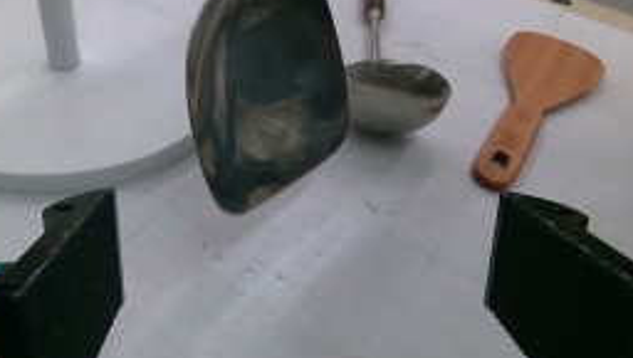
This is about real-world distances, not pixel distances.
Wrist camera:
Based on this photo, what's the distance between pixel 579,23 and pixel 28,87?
They're about 496 mm apart.
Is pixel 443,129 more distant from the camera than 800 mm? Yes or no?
no
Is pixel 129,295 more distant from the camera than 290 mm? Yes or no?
no
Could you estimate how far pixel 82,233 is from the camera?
80 mm or so.
